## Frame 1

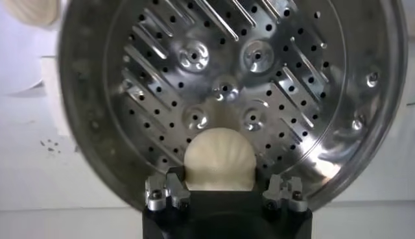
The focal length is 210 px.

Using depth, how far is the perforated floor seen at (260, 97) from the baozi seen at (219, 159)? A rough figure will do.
4 in
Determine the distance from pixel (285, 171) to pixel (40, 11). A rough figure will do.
17 in
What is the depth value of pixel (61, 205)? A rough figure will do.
19 in
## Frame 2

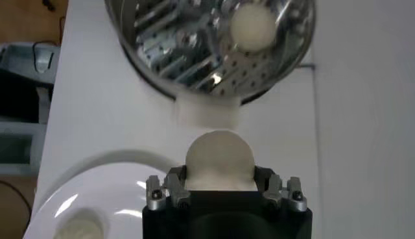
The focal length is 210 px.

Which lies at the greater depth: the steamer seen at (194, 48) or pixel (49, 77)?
Pixel (49, 77)
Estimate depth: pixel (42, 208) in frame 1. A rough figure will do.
19 in
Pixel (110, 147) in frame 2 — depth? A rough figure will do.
17 in
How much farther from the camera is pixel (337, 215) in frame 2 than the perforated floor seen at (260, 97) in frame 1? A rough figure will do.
7 in
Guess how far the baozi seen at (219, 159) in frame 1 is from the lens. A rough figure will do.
8 in
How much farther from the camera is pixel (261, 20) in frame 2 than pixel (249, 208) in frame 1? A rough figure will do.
7 in
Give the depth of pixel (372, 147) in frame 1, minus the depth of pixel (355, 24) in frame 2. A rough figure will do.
-9 in
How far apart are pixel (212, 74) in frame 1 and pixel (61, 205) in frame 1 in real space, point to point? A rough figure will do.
20 in
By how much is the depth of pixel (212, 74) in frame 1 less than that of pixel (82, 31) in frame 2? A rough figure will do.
9 in
